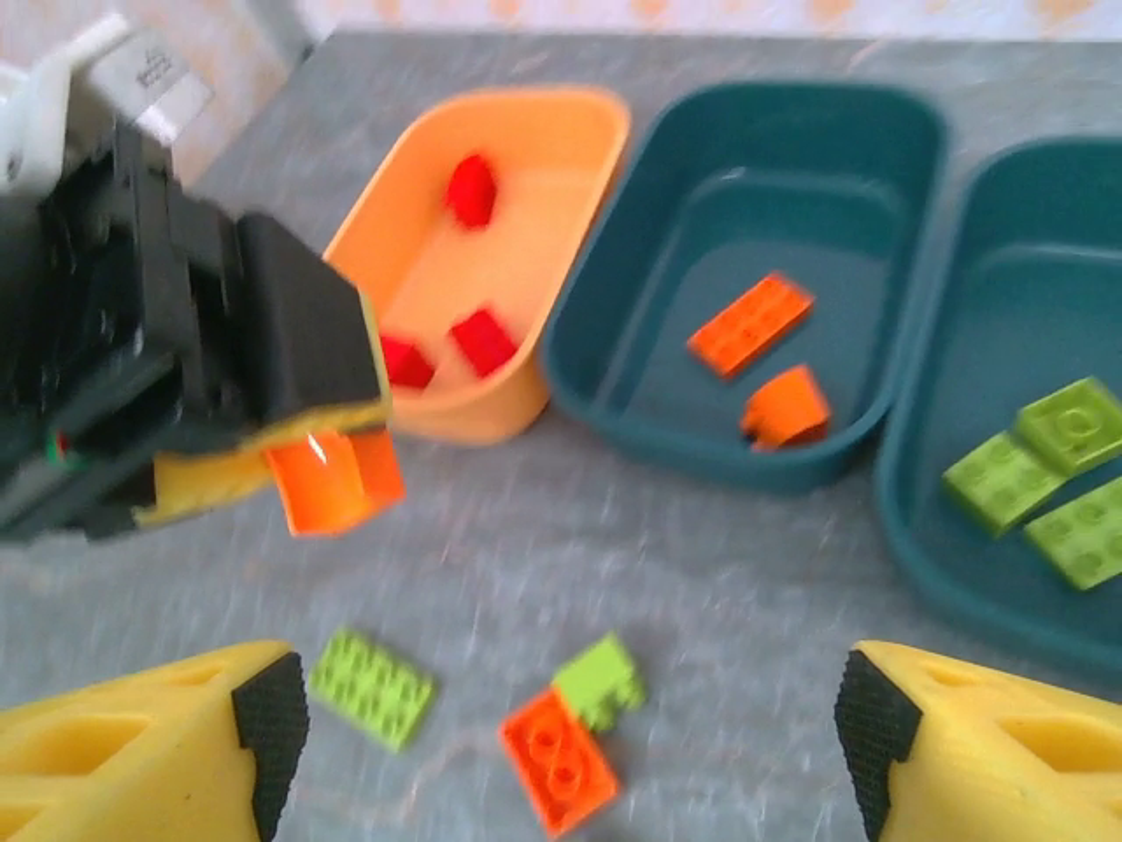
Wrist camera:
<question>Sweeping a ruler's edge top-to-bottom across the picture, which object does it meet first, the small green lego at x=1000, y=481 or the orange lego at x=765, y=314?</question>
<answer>The orange lego</answer>
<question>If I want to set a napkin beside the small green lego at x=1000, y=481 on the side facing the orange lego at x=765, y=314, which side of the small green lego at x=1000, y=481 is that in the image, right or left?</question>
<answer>Left</answer>
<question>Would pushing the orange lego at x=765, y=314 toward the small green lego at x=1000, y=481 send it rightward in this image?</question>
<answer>Yes</answer>
